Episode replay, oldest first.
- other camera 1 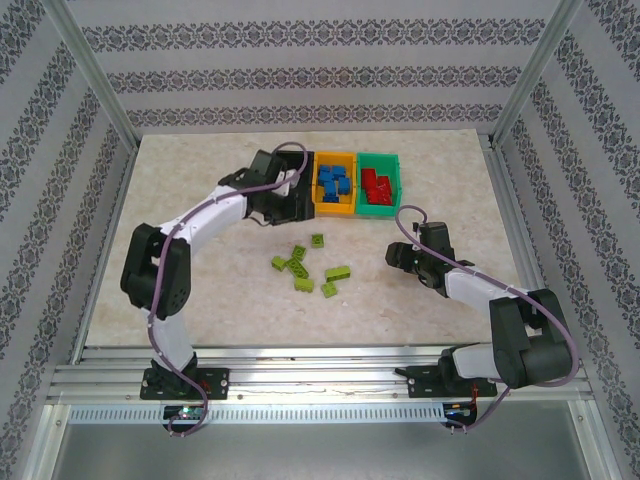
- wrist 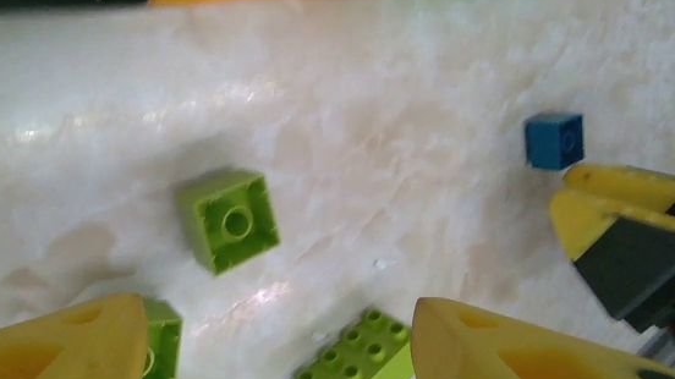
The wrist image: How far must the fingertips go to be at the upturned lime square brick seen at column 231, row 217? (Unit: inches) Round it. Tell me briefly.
Around 4 inches, I'd say.

